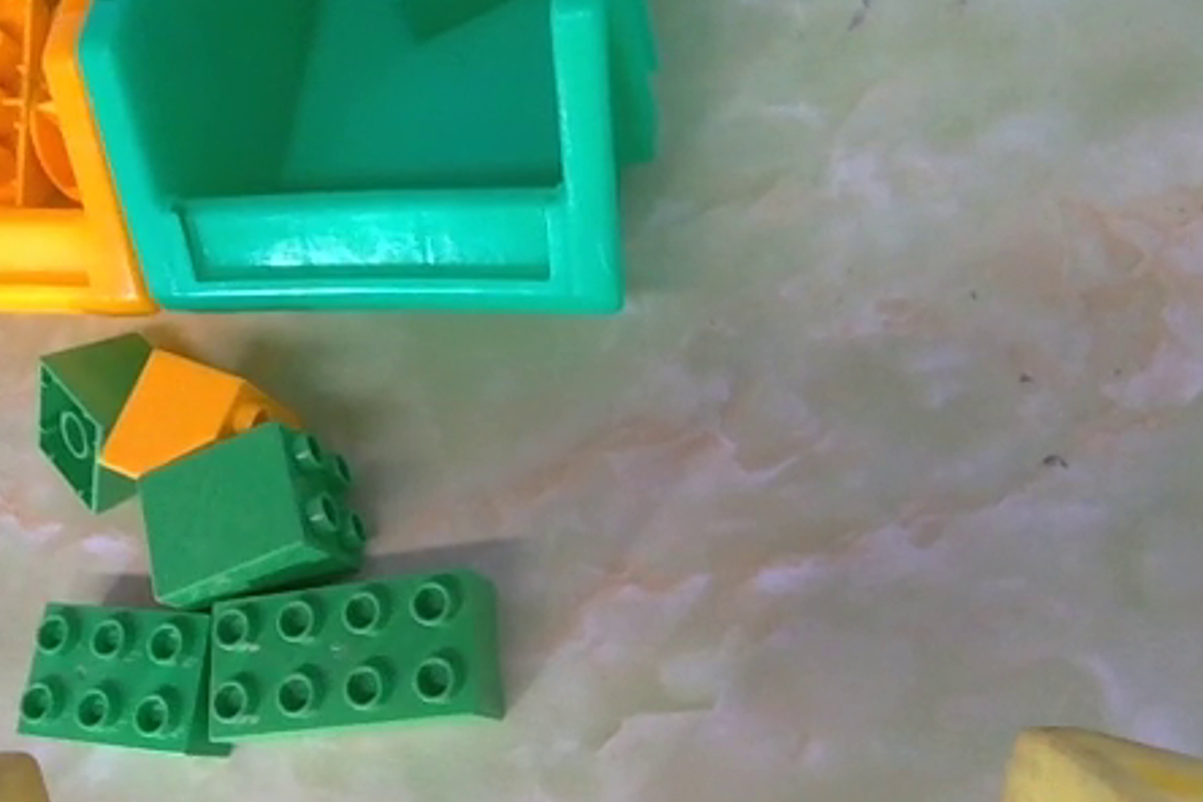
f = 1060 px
With the camera held level facing north, which way from centre lies the small green brick seen at (82, 380), east or west?
Answer:
west
After turning the printed photo 360 degrees, which side of the green block seen at (396, 648) is the small green brick seen at (82, 380) on, left or right?
Answer:
left
Which border of the frame, left or right, lies nearest the green block seen at (396, 648)?
Answer:
left
